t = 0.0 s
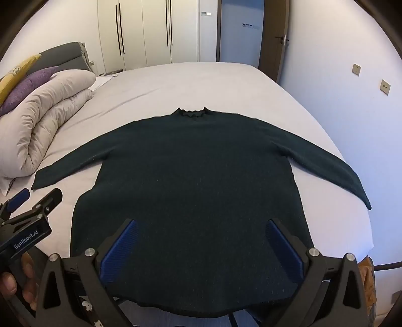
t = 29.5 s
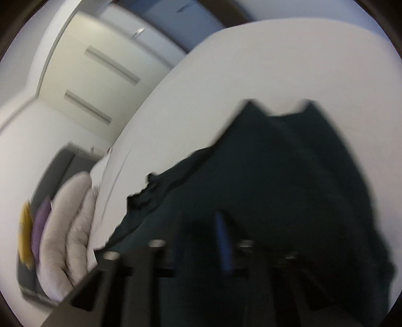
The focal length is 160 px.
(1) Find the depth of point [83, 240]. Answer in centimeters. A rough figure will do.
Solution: 64
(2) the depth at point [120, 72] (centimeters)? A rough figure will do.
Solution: 160
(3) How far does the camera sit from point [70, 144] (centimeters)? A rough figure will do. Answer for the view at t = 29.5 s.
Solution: 155
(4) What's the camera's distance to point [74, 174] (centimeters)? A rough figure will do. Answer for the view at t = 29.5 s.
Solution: 139
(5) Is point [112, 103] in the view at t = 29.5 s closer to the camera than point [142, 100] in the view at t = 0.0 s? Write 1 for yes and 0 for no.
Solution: 0
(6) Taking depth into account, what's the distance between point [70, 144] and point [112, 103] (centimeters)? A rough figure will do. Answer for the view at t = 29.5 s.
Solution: 89
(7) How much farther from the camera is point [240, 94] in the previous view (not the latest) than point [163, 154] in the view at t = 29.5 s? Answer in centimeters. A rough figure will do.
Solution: 31
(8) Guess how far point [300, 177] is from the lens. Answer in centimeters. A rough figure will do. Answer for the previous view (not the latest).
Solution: 30
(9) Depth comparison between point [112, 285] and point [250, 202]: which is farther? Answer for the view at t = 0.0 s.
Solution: point [250, 202]
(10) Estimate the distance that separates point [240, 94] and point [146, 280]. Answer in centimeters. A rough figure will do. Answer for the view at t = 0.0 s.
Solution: 75
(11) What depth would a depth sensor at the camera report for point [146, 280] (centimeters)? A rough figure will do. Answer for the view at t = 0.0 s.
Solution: 17
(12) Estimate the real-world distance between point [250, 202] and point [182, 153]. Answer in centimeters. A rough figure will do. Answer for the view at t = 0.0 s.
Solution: 18
